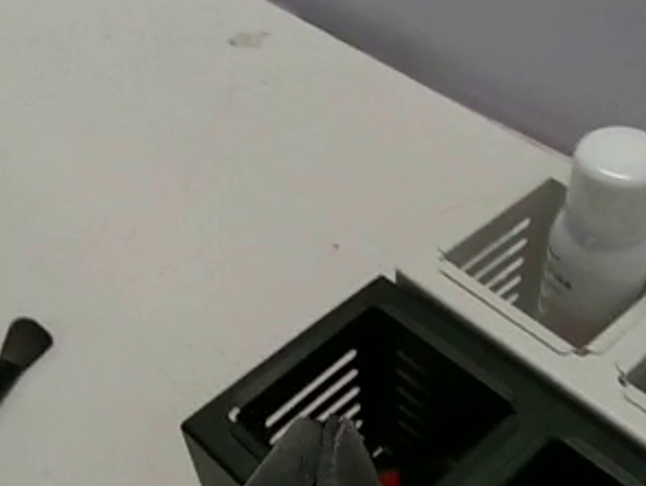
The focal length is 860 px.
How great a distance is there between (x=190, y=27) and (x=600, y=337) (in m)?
0.55

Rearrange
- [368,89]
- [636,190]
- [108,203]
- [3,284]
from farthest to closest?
[368,89] > [108,203] > [3,284] > [636,190]

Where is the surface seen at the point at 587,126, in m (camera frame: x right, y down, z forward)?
(0.186, -0.080, 0.608)

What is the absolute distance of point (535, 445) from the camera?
295 mm

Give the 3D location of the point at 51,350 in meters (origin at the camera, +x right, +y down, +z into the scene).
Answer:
(-0.162, 0.066, 0.520)

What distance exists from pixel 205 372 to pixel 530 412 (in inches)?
9.45

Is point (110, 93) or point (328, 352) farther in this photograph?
point (110, 93)

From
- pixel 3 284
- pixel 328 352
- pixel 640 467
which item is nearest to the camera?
pixel 640 467

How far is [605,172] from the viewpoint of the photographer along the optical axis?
0.32 m

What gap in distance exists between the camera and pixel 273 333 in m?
0.52

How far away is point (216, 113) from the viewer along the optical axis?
2.241 feet

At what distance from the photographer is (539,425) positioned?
302mm

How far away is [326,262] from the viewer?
55.4 cm

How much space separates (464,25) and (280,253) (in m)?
0.23

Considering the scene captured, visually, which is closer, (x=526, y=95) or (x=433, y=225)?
(x=433, y=225)

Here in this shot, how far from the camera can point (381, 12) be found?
2.355 feet

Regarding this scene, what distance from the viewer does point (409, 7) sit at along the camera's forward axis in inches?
27.06

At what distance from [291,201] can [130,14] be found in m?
0.30

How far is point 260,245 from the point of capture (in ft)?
1.88

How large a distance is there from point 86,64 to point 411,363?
0.50 meters

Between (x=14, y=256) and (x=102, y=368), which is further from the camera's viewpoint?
(x=14, y=256)

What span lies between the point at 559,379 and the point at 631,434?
0.03 meters

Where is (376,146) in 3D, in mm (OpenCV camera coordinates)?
(40, -68, 637)
